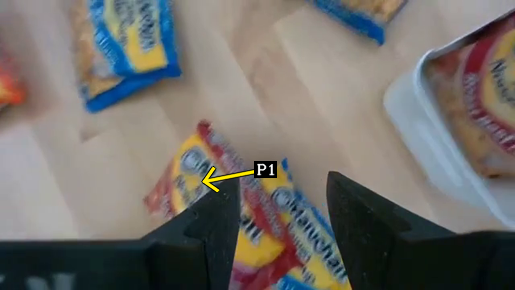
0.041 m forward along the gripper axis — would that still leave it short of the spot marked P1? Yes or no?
yes

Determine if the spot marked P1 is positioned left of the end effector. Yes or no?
yes

